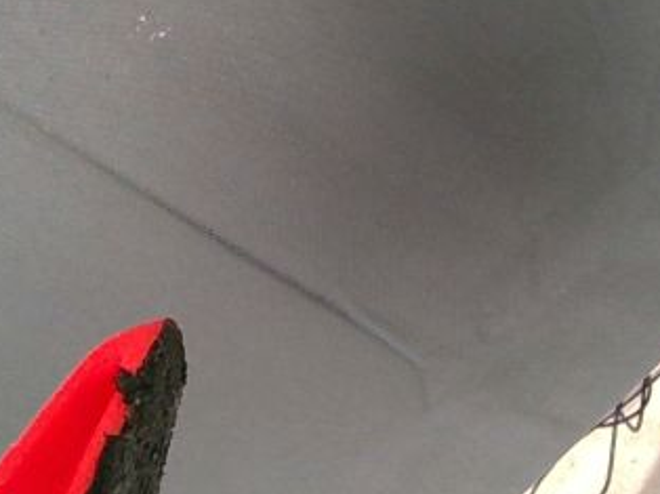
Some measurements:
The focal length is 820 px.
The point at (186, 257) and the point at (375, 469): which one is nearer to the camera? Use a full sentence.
Between the point at (186, 257) and the point at (375, 469), the one closer to the camera is the point at (186, 257).
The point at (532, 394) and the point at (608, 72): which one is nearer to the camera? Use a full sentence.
Between the point at (532, 394) and the point at (608, 72), the one closer to the camera is the point at (608, 72).
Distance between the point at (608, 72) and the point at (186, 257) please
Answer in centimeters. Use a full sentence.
The point at (186, 257) lies at a distance from the point at (608, 72) of about 13.6 cm.
